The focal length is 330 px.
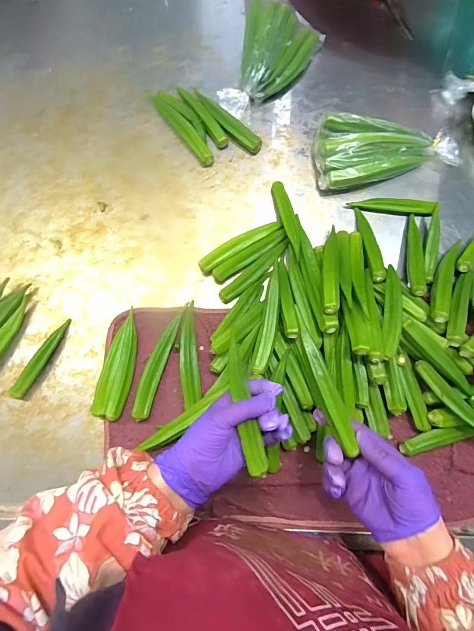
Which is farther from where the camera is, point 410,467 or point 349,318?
point 349,318

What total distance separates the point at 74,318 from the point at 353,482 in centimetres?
41.1

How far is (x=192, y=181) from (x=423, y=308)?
389 mm

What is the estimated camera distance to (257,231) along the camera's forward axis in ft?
1.607

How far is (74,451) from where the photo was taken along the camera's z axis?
0.442m

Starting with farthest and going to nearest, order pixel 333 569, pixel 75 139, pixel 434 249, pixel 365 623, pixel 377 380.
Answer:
pixel 75 139
pixel 434 249
pixel 377 380
pixel 333 569
pixel 365 623

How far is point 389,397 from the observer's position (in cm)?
43.6

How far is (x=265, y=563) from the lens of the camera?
9.53 inches

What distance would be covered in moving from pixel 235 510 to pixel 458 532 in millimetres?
283

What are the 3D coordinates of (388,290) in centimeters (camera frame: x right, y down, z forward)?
(20.0, -3.3, 44.1)

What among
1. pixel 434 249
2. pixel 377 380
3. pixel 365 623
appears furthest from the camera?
pixel 434 249

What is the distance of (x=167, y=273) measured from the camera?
0.500 m

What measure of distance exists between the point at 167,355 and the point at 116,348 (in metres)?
0.071

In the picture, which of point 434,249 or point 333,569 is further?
point 434,249

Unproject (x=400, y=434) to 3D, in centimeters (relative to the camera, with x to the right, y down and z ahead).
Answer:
(21.5, 15.7, 44.2)

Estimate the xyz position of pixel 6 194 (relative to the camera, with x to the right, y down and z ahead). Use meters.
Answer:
(-0.358, -0.189, 0.515)

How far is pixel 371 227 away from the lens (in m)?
0.495

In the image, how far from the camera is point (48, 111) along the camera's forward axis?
0.538m

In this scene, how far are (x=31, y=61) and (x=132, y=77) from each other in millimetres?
182

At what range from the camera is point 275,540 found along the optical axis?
32.0 centimetres

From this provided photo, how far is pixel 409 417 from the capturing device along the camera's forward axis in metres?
0.449

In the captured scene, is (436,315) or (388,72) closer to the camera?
(436,315)

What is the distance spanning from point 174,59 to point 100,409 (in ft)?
1.894
